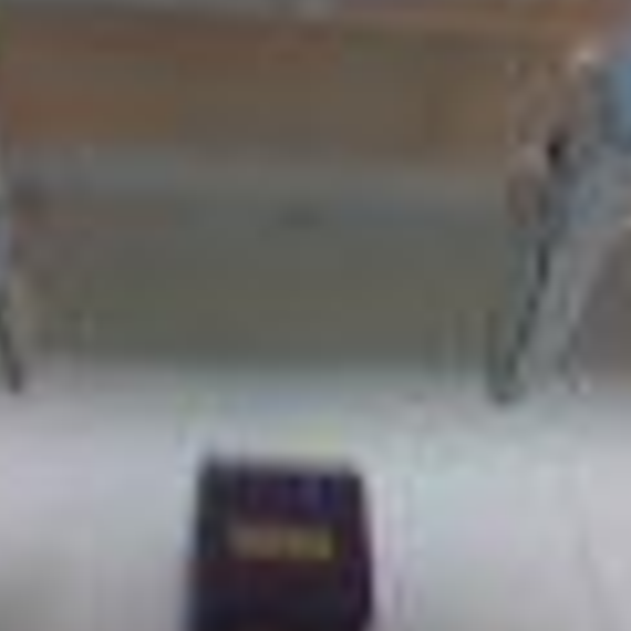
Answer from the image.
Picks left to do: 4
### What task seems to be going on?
The gripper seems to be moving in to pick up a dark box-like object.

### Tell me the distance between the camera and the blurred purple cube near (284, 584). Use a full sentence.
The camera sees the blurred purple cube near (284, 584) at a depth of 20.7cm.

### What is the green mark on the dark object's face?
The mark is yellow, not green.

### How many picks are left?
There are 4 picks left to do.

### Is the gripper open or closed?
The gripper is open.

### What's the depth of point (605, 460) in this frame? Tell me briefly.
The camera sees point (605, 460) at a depth of 28.2cm.

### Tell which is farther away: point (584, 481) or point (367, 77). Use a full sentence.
Ranking point (584, 481) and point (367, 77) by depth, the farther comes out as point (584, 481).

